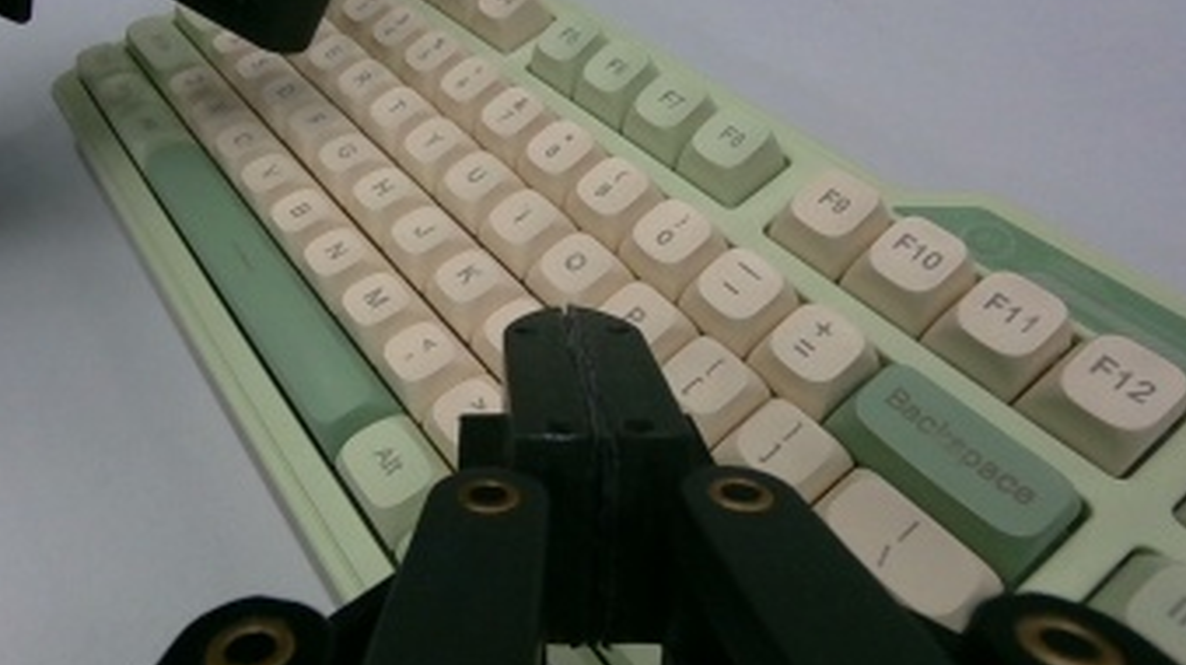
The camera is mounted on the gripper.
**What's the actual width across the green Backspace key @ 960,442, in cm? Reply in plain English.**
Something like 1.7cm.

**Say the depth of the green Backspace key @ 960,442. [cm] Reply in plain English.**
Close to 12.3cm.

